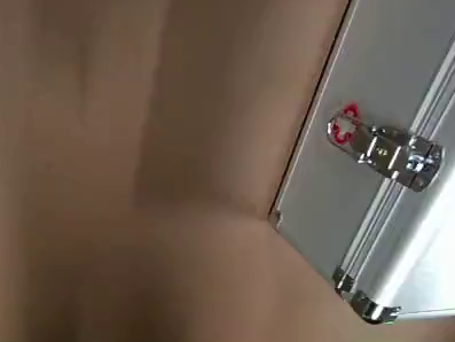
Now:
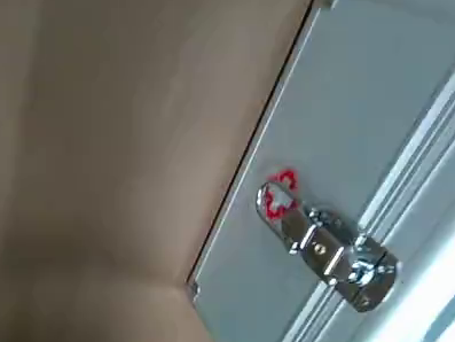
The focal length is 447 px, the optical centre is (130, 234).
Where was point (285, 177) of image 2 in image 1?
[349, 110]
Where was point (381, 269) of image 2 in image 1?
[429, 159]
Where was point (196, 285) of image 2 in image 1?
[278, 213]
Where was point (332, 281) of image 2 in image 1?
[394, 175]
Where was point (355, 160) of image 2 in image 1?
[403, 85]
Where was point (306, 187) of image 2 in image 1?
[366, 113]
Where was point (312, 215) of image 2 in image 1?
[374, 130]
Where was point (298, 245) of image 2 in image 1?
[365, 154]
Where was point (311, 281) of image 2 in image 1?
[376, 182]
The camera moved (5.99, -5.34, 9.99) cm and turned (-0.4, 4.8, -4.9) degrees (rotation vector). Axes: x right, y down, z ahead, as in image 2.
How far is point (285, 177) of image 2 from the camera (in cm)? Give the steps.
In image 1: (349, 110)
Lens distortion: small
Corrected for the turn = (349, 110) rotated by (0.4, -4.8, 4.9) degrees = (314, 128)
Parallax in y = 128 - 177 = -49 px
Pixels from centre = 128 - 234 = -106 px
Depth = (focal length × move down - pixels from centre × move ahead) / parallax = (447 × (-5.34) - (-106) × 9.99) / (-49) = (-2386.98 - (-1058.94)) / (-49) = -1328.04 / (-49) = 27.1 cm
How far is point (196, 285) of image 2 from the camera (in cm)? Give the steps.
In image 1: (278, 213)
Lens distortion: small
Corrected for the turn = (278, 213) rotated by (0.4, -4.8, 4.9) degrees = (239, 221)
Parallax in y = 221 - 285 = -64 px
Pixels from centre = 221 - 234 = -13 px
Depth = (focal length × move down - pixels from centre × move ahead) / parallax = (447 × (-5.34) - (-13) × 9.99) / (-64) = (-2386.98 - (-129.87)) / (-64) = -2257.11 / (-64) = 35.3 cm
